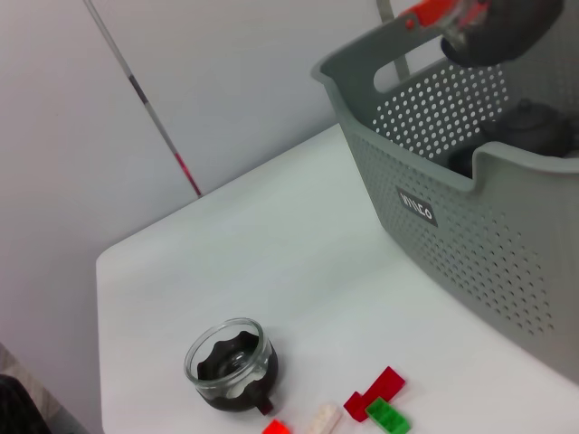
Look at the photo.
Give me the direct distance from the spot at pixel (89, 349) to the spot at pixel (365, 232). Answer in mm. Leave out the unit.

575

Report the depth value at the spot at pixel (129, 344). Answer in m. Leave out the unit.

0.632

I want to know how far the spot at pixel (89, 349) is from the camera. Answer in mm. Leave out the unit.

941

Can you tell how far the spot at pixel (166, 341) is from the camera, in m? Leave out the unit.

0.609

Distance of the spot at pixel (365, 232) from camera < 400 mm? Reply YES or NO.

NO.

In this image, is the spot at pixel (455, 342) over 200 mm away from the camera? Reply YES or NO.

YES.

